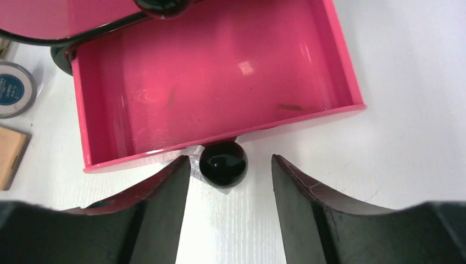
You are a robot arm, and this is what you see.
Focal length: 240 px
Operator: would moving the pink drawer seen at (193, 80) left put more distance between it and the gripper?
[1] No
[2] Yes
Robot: 2
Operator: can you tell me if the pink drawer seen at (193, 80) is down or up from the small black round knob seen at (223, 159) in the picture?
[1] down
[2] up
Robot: 2
